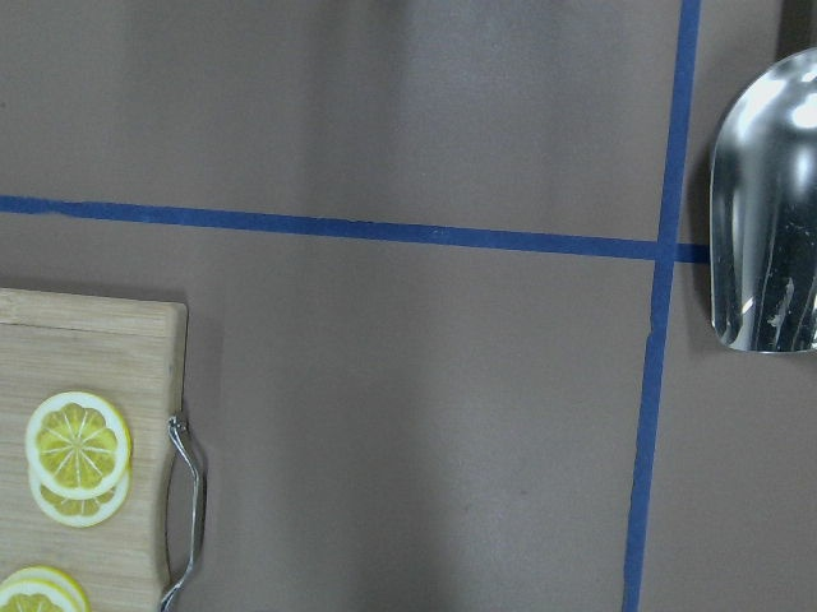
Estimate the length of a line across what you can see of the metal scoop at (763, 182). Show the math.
Actual size ≈ 13.8 cm
Edges: (763, 74), (763, 351)
Apparent size = 351 - 74 = 277 px
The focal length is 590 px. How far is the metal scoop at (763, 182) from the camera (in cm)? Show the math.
Distance = focal length × actual size / apparent size = 590 × 13.8 / 277 = 29.4 cm
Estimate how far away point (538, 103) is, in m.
0.319
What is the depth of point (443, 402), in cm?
33.0
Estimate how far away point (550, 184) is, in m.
0.321
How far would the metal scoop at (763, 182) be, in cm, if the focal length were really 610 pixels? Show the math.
Distance = focal length × actual size / apparent size = 610 × 13.8 / 277 = 30.4 cm
